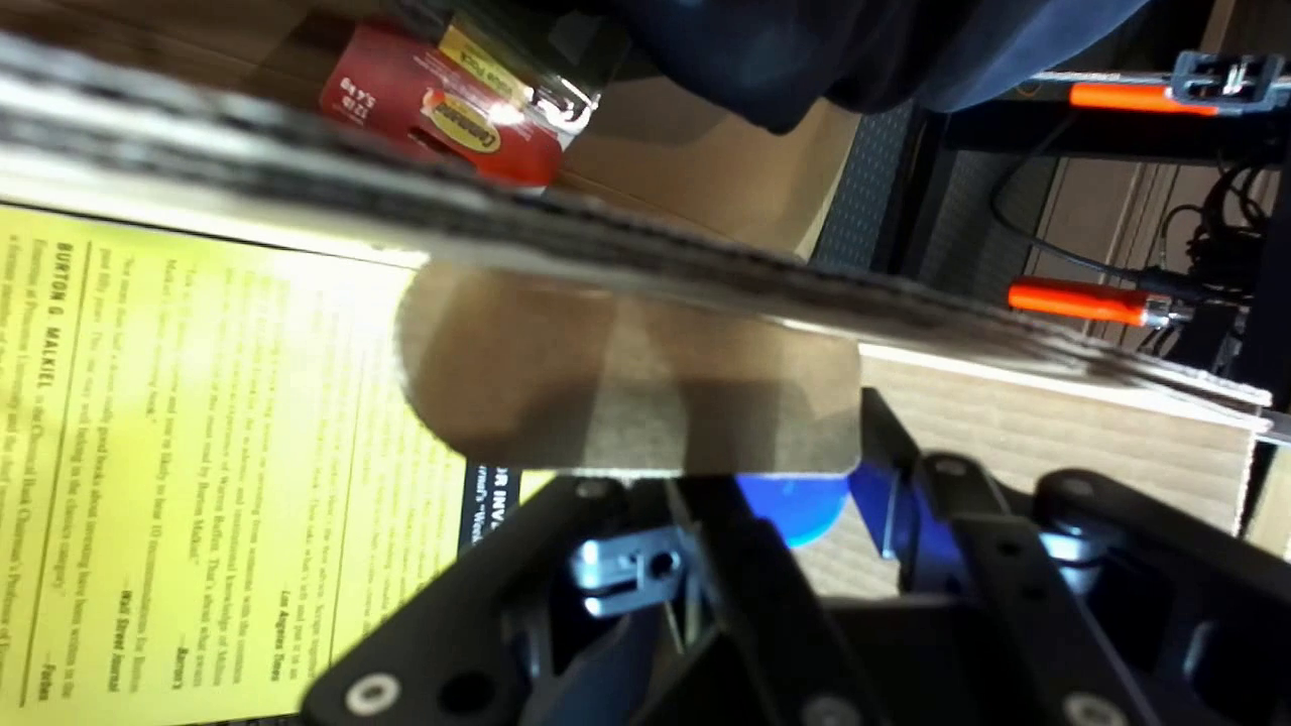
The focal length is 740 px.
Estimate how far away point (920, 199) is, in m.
1.324
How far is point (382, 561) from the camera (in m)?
0.241
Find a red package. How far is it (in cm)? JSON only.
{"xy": [400, 92], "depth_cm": 28.4}
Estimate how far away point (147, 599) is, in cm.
21.0
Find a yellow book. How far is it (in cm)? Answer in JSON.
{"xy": [239, 502], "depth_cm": 22.0}
